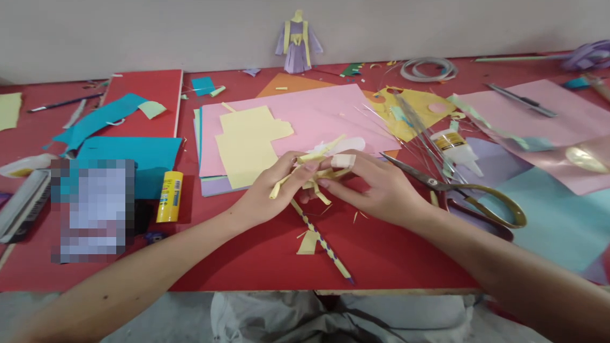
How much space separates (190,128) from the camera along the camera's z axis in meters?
0.29

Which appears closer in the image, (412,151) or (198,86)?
(412,151)

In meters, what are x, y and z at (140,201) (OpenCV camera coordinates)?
(-0.250, 0.061, 0.216)

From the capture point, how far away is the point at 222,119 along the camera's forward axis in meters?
0.30

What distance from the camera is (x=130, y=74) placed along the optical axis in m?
0.32

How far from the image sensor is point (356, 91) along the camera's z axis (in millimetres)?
370

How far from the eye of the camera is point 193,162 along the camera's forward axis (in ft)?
0.85

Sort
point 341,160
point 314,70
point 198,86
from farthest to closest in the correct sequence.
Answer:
point 314,70 > point 198,86 > point 341,160

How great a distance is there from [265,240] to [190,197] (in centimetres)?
14.3

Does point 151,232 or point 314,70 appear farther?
point 314,70

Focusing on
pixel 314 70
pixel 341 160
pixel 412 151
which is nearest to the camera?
pixel 341 160

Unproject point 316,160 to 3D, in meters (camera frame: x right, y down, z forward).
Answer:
(0.011, -0.016, 0.194)

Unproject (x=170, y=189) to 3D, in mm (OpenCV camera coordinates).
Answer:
(-194, 34, 212)

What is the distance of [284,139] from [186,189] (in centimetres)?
19.4

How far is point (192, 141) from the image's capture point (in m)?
0.28

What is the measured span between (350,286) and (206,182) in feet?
0.86

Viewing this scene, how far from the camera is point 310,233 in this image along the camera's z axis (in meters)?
0.22

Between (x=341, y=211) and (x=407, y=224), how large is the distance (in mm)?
75

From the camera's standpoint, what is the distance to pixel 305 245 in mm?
217

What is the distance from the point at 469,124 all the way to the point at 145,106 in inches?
23.61

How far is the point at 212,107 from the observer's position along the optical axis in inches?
12.25

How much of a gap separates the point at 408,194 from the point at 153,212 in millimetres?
327

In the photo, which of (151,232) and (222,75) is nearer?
(151,232)
